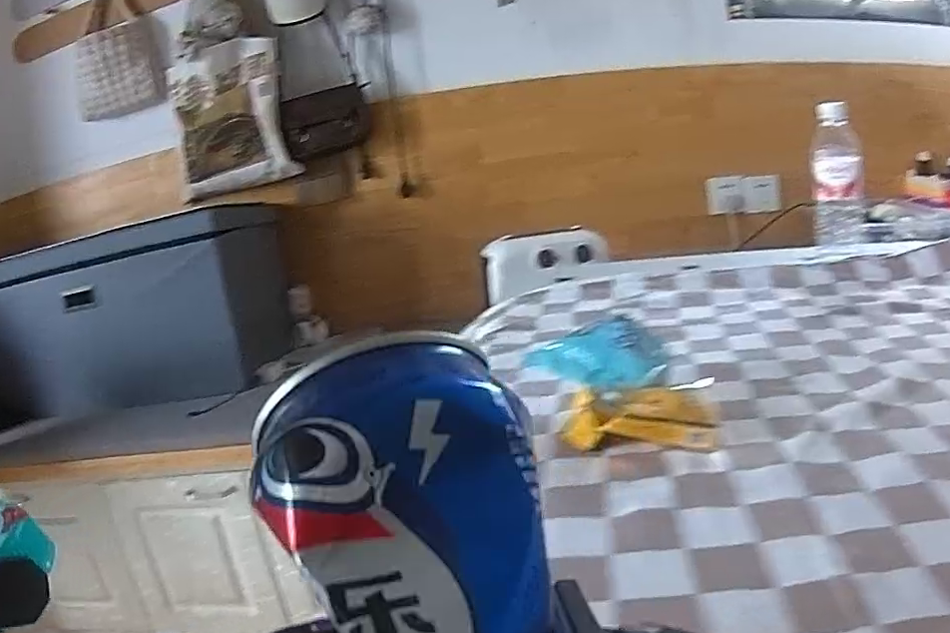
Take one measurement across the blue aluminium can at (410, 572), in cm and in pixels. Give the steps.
Real size ≈ 3.1 cm
Endpoints: (315, 585), (545, 554)
Size in pixels = sqrt((545 - 315)^2 + (585 - 554)^2) = 232 px
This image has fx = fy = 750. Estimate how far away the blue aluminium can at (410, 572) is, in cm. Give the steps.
Depth = focal length * real size / size in pixels = 750 * 3.1 / 232 = 10.0 cm
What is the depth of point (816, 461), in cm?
41.7
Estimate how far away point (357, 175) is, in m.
1.630
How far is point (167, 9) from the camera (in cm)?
151.6
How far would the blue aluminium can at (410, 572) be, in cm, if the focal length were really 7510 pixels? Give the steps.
Depth = focal length * real size / size in pixels = 7510 * 3.1 / 232 = 100.3 cm
